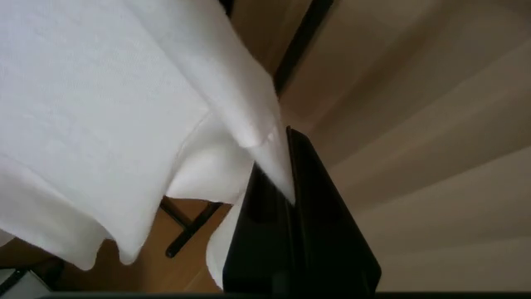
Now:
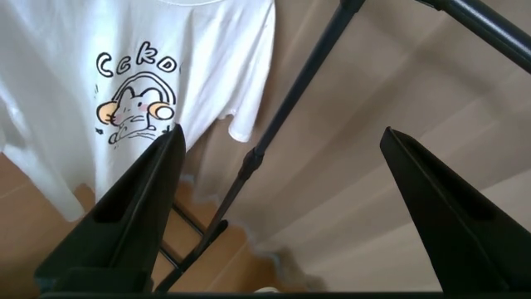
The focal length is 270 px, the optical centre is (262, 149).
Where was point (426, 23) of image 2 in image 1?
out of view
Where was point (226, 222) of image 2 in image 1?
hidden
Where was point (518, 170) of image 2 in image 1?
out of view
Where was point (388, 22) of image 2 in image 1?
out of view
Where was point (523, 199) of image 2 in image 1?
out of view
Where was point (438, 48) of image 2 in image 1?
out of view
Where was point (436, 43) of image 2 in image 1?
out of view
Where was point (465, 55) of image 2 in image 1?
out of view
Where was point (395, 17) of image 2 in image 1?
out of view
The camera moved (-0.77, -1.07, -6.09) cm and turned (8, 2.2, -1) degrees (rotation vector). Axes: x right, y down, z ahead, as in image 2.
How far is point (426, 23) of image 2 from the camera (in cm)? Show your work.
Match in image 1: out of view, so can't triangulate
Depth by eye ≈ 36.5 cm
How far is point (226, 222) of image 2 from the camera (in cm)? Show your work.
Match in image 1: hidden, so can't triangulate
Depth by eye ≈ 121.8 cm
